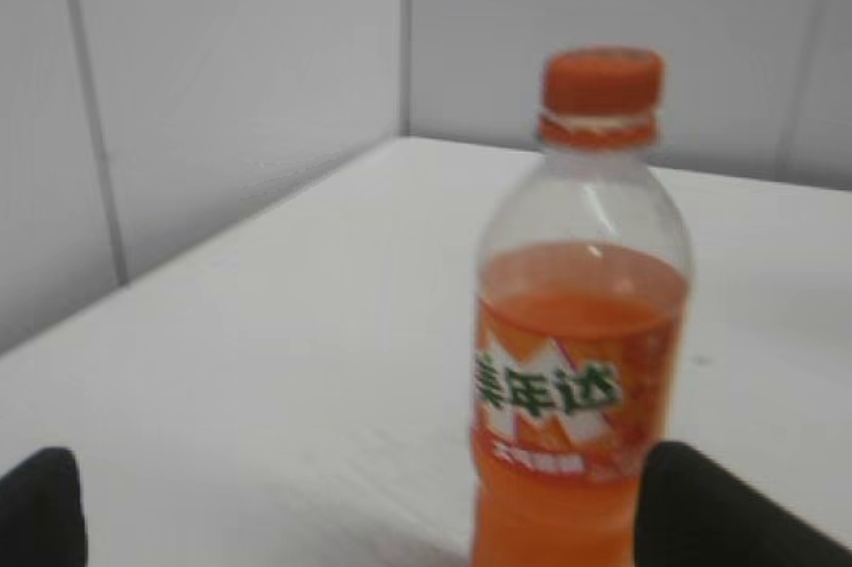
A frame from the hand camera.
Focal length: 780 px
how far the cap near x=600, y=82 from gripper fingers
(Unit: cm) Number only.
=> 12.7
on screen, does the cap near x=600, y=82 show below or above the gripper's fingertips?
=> above
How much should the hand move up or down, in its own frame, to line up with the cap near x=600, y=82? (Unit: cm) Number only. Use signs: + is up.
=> 4.9
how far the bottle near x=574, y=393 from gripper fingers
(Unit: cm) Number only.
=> 11.4
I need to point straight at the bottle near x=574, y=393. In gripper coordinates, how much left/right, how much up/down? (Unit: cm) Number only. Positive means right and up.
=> [6.1, -3.3]
